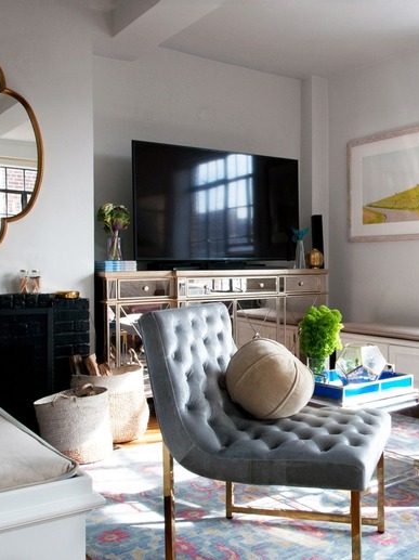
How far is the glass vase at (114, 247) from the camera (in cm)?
380.1
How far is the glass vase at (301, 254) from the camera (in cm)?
471.5
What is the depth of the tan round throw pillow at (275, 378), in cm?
204.3
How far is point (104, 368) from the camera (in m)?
3.344
